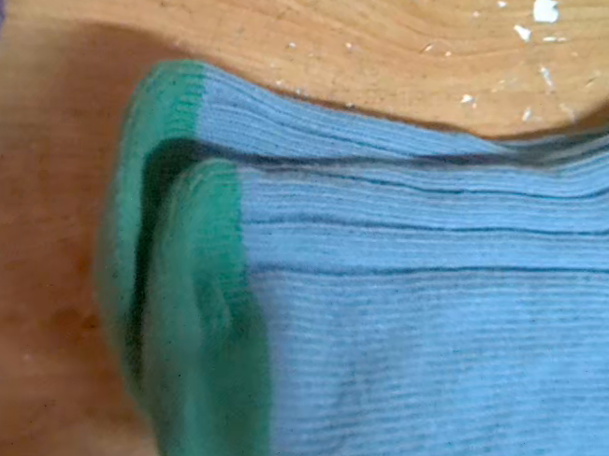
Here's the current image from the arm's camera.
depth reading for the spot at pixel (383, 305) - 14.7 centimeters.
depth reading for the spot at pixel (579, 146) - 19.3 centimeters.
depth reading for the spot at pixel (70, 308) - 12.8 centimeters.
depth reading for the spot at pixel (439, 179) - 16.3 centimeters.
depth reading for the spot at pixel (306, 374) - 13.3 centimeters.
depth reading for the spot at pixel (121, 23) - 13.8 centimeters.
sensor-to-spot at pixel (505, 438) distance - 15.6 centimeters.
